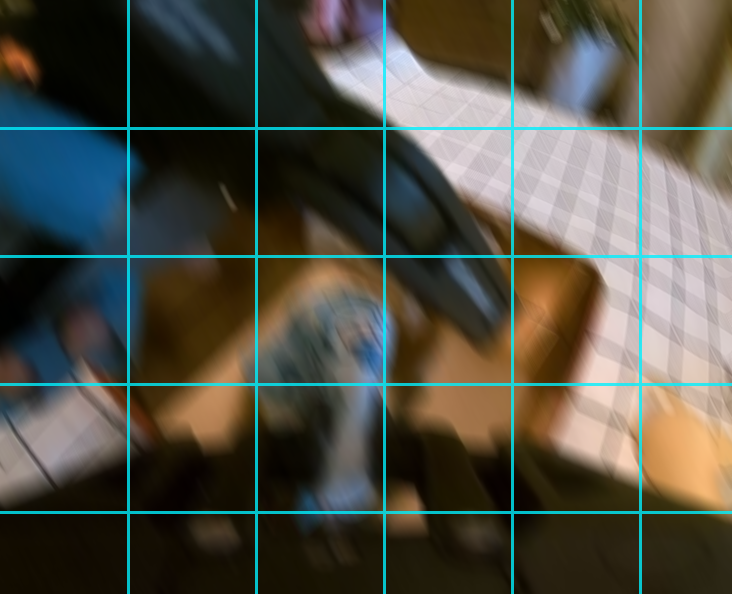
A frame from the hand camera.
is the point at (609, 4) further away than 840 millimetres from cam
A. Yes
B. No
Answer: A.
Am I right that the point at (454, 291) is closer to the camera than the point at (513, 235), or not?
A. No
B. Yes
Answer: B.
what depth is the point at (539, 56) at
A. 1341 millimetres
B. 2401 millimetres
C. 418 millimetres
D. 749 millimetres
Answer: A.
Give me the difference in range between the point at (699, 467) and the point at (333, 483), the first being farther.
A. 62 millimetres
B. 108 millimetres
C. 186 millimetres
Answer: A.
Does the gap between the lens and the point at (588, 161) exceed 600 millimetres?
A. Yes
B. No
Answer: B.
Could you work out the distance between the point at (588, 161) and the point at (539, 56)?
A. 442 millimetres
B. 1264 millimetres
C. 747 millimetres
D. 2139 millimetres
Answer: B.
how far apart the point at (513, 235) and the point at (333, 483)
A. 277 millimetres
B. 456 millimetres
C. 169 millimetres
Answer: C.
